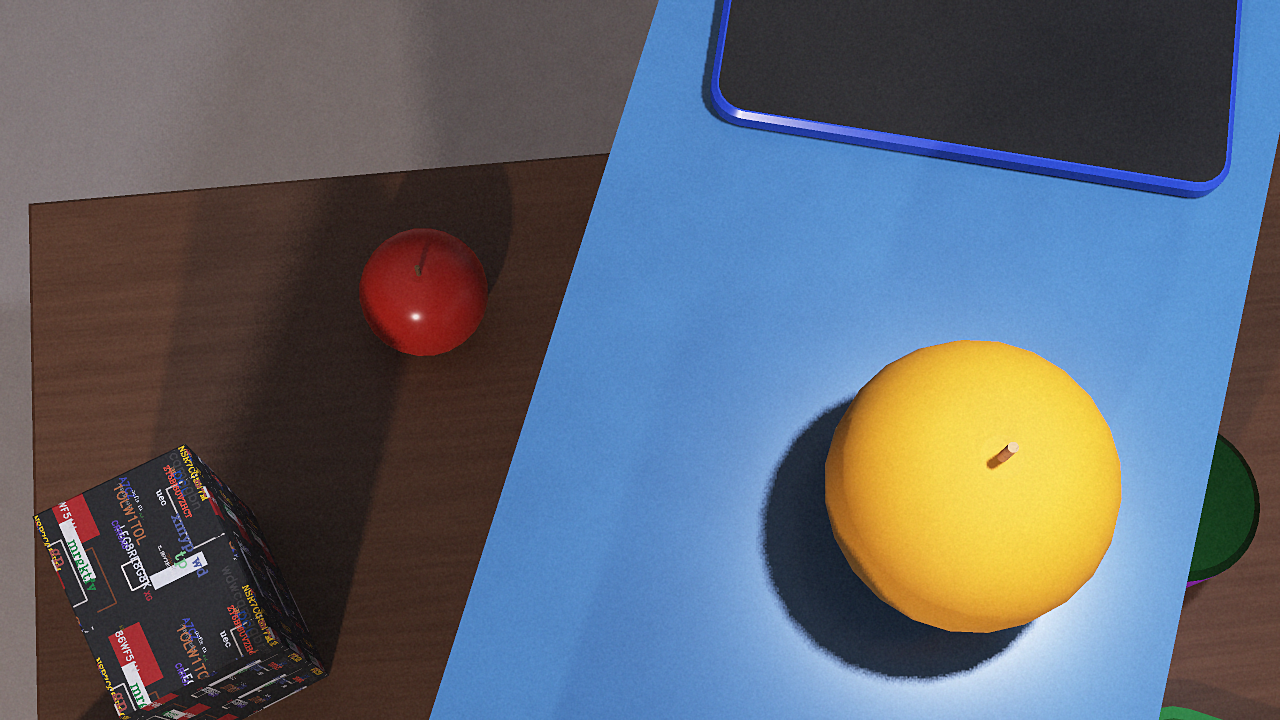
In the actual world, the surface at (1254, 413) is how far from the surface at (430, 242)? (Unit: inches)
17.0 in.
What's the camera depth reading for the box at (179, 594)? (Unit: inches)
27.5 in.
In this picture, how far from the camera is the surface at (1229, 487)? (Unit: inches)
30.5 in.
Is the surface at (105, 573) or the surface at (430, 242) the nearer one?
The surface at (105, 573).
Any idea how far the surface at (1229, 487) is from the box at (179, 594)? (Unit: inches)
18.0 in.
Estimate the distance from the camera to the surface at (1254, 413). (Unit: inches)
35.4 in.
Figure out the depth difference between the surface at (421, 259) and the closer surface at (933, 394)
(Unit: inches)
17.3 in.
